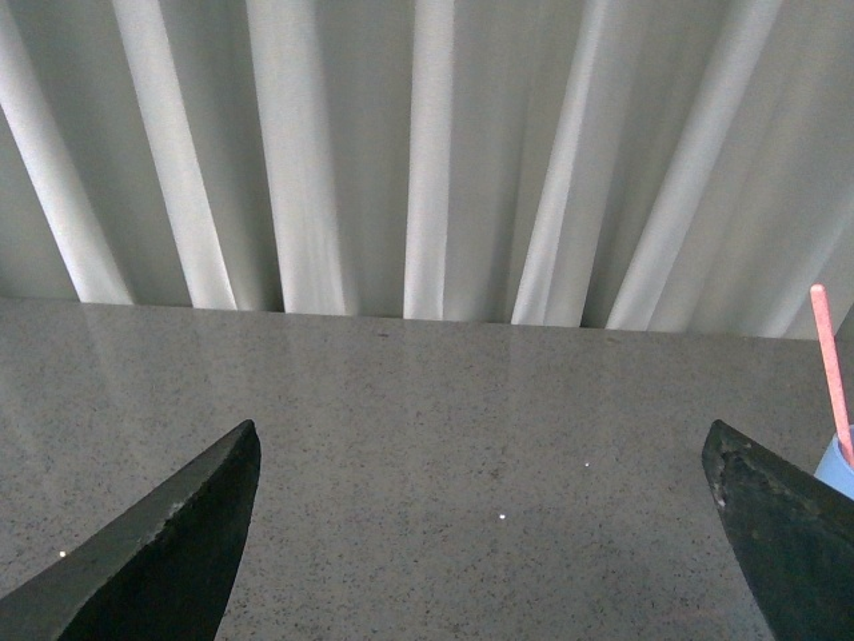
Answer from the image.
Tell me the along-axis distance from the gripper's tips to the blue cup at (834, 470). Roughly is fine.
0.17 meters
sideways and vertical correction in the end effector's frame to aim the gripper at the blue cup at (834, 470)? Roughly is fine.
right 0.26 meters / down 0.18 meters
